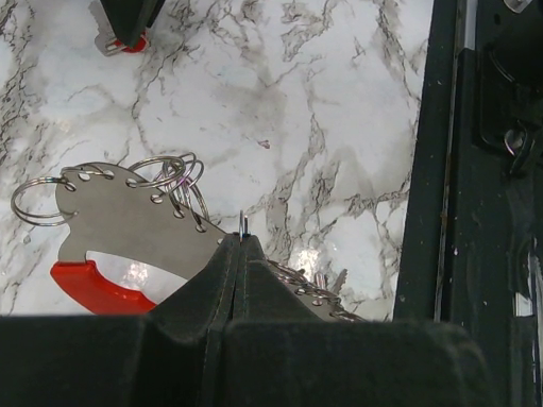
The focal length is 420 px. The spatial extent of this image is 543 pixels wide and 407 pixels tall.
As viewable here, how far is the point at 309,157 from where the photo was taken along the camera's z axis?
0.289 metres

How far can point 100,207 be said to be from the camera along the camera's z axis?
0.526 feet

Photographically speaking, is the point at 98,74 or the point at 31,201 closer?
the point at 31,201

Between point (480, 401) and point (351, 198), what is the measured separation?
0.844 feet

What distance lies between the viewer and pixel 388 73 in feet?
1.122

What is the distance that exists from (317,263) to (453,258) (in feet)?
0.328

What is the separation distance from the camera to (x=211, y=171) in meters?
0.266

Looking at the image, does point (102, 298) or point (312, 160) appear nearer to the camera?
point (102, 298)

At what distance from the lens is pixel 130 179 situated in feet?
0.517

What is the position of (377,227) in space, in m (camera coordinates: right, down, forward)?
(0.071, 0.016, 0.280)

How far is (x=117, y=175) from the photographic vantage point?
0.156 m

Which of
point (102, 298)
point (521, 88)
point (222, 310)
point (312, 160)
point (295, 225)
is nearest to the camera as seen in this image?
point (222, 310)

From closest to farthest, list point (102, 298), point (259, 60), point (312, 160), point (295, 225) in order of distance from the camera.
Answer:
point (102, 298) → point (295, 225) → point (312, 160) → point (259, 60)

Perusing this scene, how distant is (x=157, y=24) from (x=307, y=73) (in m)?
0.119

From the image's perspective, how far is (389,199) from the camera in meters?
0.291

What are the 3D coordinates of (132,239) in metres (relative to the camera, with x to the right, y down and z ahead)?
(-0.056, 0.014, 0.166)

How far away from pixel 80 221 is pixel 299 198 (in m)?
0.146

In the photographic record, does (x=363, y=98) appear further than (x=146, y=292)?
Yes

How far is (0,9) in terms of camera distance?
10.90 inches

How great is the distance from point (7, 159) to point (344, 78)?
0.243m

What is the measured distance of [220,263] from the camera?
0.372 ft

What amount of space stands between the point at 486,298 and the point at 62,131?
0.294 meters

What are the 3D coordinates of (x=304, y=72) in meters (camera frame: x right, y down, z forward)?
(0.025, -0.101, 0.320)
